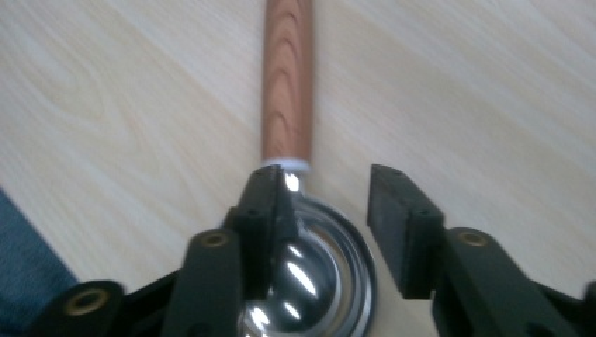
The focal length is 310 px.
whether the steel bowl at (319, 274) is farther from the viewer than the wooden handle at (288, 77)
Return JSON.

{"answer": false}

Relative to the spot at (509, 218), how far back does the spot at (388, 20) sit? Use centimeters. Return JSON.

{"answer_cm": 2.1}

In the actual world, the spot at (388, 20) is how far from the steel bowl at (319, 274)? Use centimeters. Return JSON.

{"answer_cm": 13.3}

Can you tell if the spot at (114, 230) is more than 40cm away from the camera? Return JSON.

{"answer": false}

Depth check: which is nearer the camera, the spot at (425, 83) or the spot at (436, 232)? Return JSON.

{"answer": "spot at (436, 232)"}

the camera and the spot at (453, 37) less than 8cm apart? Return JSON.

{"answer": false}

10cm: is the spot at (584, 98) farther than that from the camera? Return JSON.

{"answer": true}

